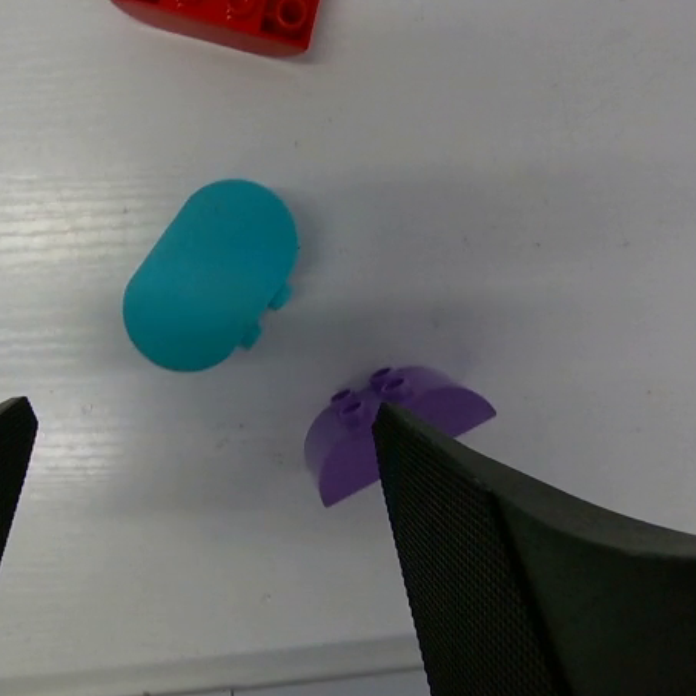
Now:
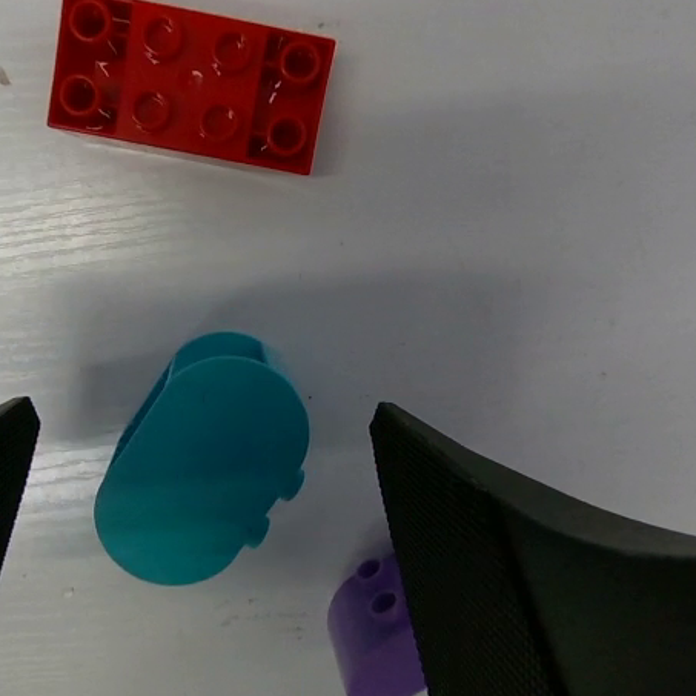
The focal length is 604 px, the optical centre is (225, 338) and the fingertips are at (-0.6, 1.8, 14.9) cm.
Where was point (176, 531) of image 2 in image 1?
[187, 320]
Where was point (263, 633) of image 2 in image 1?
[249, 456]
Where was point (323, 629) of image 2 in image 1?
[300, 456]
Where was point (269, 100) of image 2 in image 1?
out of view
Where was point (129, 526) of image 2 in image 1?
[151, 313]
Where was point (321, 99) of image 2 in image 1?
out of view
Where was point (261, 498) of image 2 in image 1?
[256, 301]
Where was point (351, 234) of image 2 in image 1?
[336, 111]
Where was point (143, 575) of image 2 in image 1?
[158, 360]
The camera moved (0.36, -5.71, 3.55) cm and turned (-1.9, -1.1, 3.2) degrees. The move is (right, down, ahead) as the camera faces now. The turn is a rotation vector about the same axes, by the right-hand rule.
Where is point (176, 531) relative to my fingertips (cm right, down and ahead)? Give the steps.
Match in image 1: (187, 320)
Lens distortion: small
Without the rotation = (187, 320) rotated by (1.9, 1.1, -3.2) degrees = (197, 302)
Disparity in y = 302 - 531 = -229 px
Pixels from centre = 302 - 338 = -36 px
Depth = (focal length · move down - pixels from centre · move ahead) / disparity = (604 · (-5.71) - (-36) · 3.55) / (-229) = (-3448.84 - (-127.8)) / (-229) = -3321.04 / (-229) = 14.5 cm
Right of the camera = (x - centre x) · depth / focal length = (176 - 225) · 14.5 / 604 = -1.2 cm
Down from the camera = (y - centre y) · depth / focal length = (531 - 338) · 14.5 / 604 = 4.6 cm
Offset = (right, down, depth) - fingertips = (-1.2, 4.6, 14.5) - (-0.6, 1.8, 14.9) = (-0.6, 2.8, -0.4) cm
Would the fingertips close on that exact spot? maybe
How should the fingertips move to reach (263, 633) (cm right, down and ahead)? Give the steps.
Match in image 1: (249, 456)
Lens distortion: small
Without the rotation = (249, 456) rotated by (1.9, 1.1, -3.2) degrees = (266, 434)
Disparity in y = 434 - 633 = -199 px
Pixels from centre = 434 - 338 = 96 px
Depth = (focal length · move down - pixels from centre · move ahead) / disparity = (604 · (-5.71) - 96 · 3.55) / (-199) = (-3448.84 - 340.8) / (-199) = -3789.64 / (-199) = 19.0 cm
Right of the camera = (x - centre x) · depth / focal length = (263 - 225) · 19.0 / 604 = 1.2 cm
Down from the camera = (y - centre y) · depth / focal length = (633 - 338) · 19.0 / 604 = 9.3 cm
Offset = (right, down, depth) - fingertips = (1.2, 9.3, 19.0) - (-0.6, 1.8, 14.9) = (1.8, 7.5, 4.1) cm
Would the fingertips close on that exact spot? no
